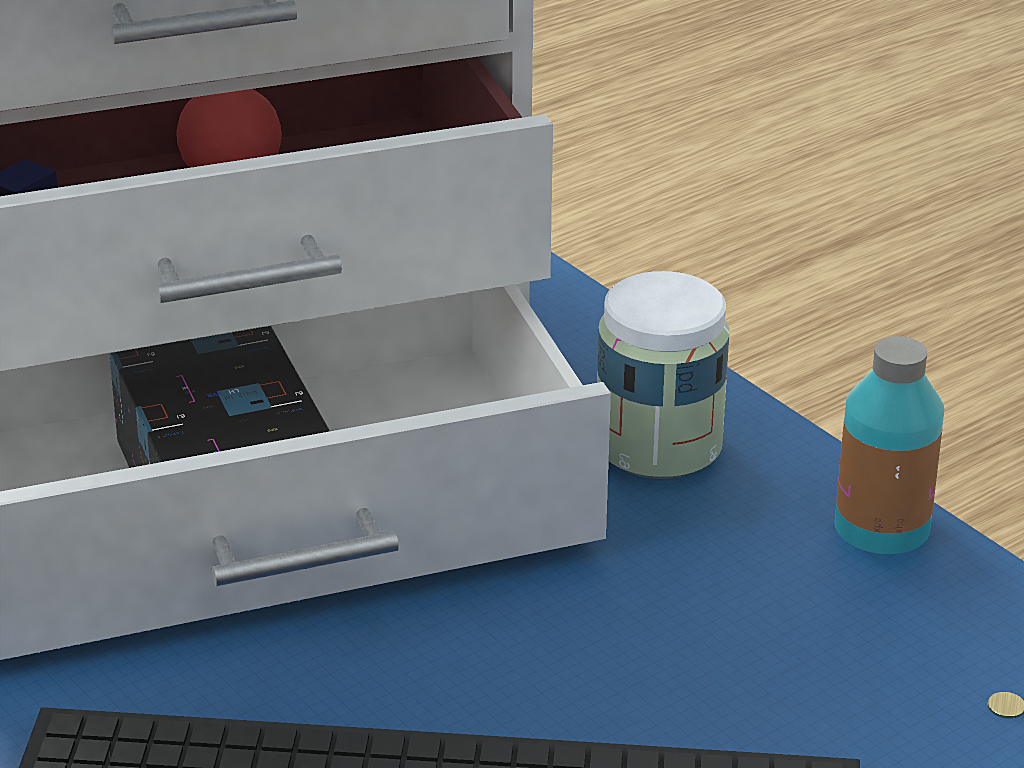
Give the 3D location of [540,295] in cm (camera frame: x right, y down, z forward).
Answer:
(1.9, -6.0, 175.8)

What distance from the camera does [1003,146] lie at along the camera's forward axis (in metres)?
3.76

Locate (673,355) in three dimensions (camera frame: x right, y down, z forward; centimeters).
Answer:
(9.5, -1.7, 152.5)

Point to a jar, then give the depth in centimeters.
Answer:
[664, 373], 152.8 centimeters

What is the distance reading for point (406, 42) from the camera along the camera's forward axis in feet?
4.90

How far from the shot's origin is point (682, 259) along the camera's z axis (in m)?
3.48

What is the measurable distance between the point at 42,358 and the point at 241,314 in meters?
0.11

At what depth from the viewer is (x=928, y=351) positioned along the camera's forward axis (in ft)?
10.79

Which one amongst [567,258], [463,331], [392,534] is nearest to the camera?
[392,534]

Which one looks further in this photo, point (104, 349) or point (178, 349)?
point (178, 349)

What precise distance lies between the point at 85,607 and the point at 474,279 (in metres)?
0.29

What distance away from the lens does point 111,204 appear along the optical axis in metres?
1.40

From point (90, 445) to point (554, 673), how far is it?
0.34m

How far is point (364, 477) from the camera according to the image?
142.0 cm

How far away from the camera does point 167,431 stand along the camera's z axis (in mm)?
1468

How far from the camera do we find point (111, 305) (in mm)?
1429

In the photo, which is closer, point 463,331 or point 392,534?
point 392,534

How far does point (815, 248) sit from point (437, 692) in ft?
7.14
